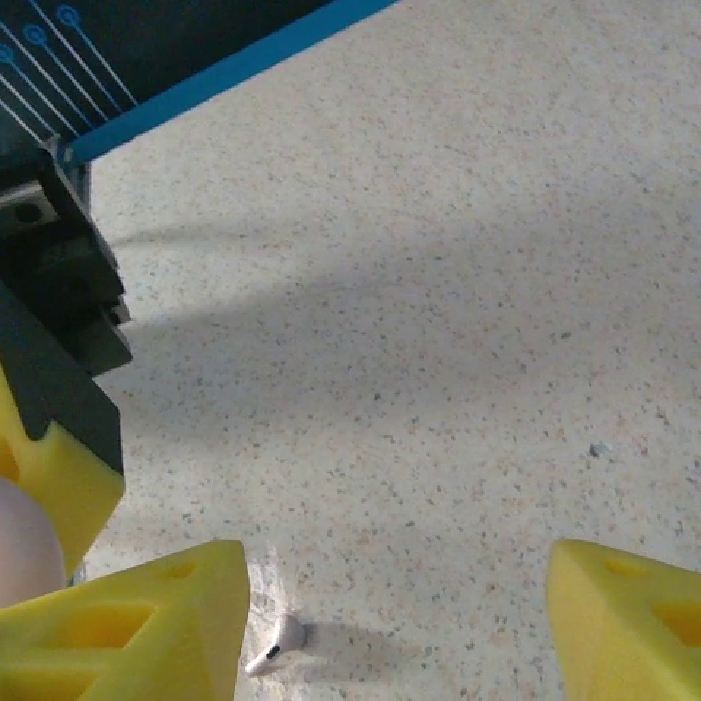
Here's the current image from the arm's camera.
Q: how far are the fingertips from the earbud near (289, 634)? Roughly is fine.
19 centimetres.
